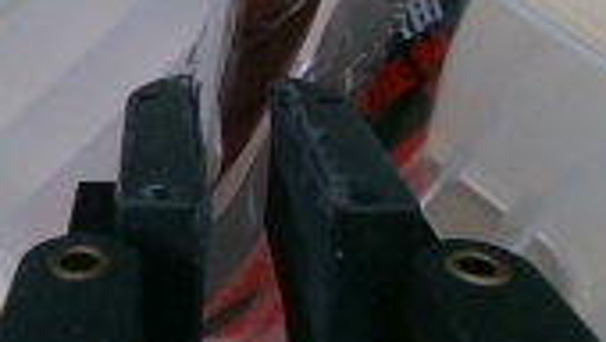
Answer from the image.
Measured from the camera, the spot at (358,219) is 76mm away.
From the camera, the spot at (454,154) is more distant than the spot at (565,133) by 41mm.
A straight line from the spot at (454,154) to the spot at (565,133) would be 47mm long.
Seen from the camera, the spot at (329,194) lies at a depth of 78mm.
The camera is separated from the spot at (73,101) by 255mm.
